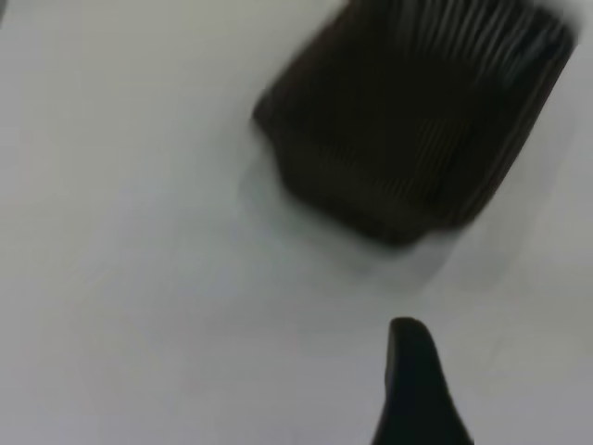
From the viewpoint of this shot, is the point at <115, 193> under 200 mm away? no
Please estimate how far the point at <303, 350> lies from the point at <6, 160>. 352 mm
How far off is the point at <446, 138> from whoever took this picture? 589 mm
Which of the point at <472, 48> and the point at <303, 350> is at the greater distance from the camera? the point at <472, 48>
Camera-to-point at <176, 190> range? 563 mm
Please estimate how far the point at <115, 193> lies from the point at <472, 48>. 401 mm
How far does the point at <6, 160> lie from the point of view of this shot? 567 mm
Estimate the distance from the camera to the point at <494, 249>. 550 mm
